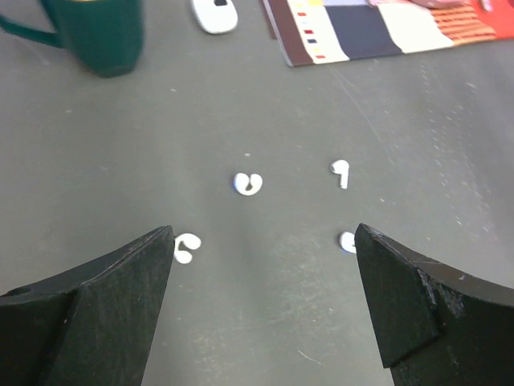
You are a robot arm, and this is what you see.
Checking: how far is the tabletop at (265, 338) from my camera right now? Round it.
30 centimeters
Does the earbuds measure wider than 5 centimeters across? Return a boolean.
false
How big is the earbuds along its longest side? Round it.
3 centimeters
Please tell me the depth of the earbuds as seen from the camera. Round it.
33 centimeters
